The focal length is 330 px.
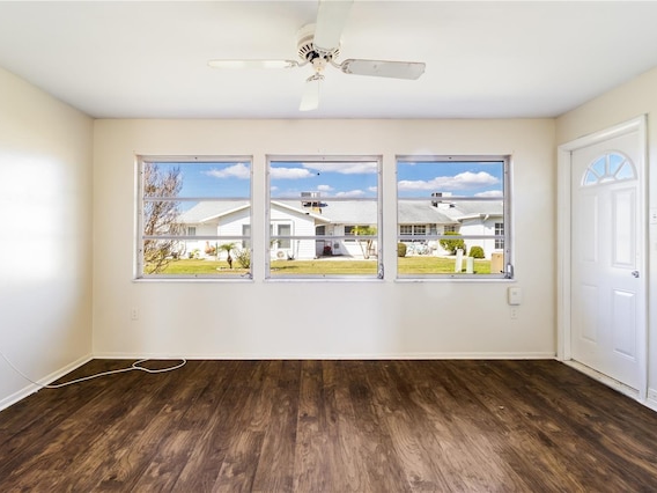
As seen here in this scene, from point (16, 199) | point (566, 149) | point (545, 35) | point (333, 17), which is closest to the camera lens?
point (333, 17)

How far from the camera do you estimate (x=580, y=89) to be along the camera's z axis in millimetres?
2799

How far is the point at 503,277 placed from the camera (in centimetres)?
357

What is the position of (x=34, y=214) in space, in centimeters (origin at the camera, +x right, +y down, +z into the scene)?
(-245, -26, 271)

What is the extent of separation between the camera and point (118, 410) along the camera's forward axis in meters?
2.43

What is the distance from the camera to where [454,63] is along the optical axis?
238cm

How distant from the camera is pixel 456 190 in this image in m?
3.60

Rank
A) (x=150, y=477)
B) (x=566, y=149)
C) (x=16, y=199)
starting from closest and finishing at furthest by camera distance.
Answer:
1. (x=150, y=477)
2. (x=16, y=199)
3. (x=566, y=149)

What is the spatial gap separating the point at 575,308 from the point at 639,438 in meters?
1.46

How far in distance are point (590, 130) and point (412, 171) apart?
1615 mm

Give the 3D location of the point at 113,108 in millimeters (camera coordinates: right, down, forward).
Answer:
(-2074, -1336, 3153)

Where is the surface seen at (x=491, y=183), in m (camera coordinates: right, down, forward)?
(1.78, -0.69, 3.60)

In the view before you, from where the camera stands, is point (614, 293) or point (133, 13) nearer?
point (133, 13)

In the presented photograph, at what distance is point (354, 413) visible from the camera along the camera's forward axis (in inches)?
93.9

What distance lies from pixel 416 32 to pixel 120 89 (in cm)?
242

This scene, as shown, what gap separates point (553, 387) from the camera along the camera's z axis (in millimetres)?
2820

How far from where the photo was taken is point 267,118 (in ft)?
11.3

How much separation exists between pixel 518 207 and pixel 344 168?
1.90 metres

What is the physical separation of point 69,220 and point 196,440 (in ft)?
8.00

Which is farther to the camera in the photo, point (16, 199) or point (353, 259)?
point (353, 259)

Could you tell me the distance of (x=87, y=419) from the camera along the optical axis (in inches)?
90.5

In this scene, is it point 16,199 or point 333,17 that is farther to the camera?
point 16,199

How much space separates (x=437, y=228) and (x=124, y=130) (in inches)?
138
